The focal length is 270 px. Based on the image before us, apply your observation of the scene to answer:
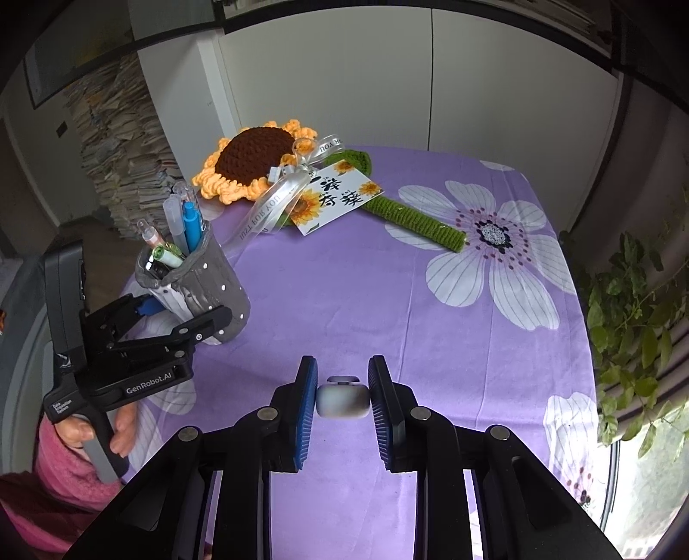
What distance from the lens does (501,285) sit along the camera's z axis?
0.240 metres

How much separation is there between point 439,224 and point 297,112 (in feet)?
1.802

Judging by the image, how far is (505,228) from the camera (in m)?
0.284

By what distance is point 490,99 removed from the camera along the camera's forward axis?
0.426m

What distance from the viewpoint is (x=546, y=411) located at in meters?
0.160

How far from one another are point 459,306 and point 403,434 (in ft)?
0.609

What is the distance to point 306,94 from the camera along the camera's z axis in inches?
20.66

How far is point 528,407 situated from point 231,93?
2.865ft

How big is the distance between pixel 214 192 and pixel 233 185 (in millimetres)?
31

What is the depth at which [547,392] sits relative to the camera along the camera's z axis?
0.555ft

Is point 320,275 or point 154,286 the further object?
point 320,275

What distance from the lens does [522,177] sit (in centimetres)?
36.0

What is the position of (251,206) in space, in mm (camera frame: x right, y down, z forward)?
(-132, -129, 356)

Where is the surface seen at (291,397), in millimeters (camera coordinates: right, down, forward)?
(-18, 38, 91)

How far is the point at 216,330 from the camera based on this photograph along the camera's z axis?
0.630 feet

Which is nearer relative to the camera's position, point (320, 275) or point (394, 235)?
point (320, 275)

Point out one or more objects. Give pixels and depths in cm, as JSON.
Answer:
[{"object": "white printed card", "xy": [334, 196], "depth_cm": 29.9}, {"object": "white pen-like item seen end-on", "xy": [343, 401], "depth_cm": 11.0}]

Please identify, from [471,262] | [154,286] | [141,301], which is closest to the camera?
[154,286]
